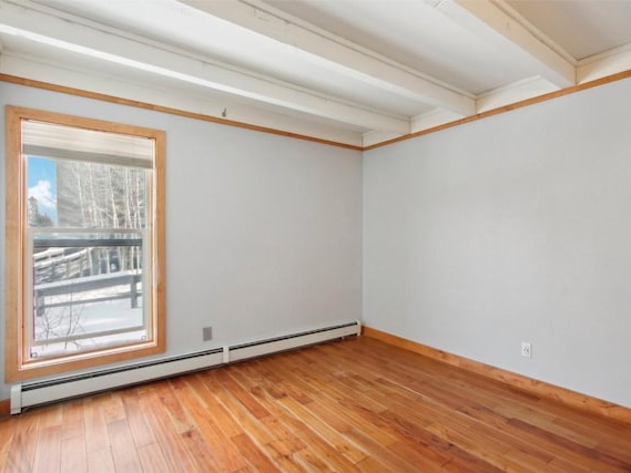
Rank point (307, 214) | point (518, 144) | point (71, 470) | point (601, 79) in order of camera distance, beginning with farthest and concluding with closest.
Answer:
point (307, 214) > point (518, 144) > point (601, 79) > point (71, 470)

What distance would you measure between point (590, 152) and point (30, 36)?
3676 millimetres

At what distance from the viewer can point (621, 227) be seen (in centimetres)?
231

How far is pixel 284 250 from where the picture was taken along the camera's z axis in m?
3.76

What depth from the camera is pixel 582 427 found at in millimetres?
2223

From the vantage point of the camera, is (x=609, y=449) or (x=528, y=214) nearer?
(x=609, y=449)

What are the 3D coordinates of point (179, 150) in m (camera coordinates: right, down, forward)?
(-1.23, -0.78, 3.14)

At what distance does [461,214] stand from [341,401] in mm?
2039

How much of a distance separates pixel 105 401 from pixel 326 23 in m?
3.09

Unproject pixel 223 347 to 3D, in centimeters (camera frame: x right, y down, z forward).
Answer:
(-88, 107, 332)

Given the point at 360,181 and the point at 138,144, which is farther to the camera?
the point at 360,181

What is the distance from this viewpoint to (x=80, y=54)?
2.45 metres

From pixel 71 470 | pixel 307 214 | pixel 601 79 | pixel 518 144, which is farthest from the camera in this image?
pixel 307 214

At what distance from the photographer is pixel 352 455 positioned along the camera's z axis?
6.44 ft

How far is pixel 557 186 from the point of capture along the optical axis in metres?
2.62

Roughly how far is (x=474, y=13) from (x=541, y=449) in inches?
97.3

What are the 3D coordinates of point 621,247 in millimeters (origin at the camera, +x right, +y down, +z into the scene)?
(2115, 77, 2306)

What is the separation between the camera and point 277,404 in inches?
101

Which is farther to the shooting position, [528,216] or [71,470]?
[528,216]

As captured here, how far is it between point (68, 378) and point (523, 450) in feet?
10.4

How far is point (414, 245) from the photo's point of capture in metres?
3.76

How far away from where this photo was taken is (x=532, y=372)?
9.03 feet

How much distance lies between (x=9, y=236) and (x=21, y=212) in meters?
0.20
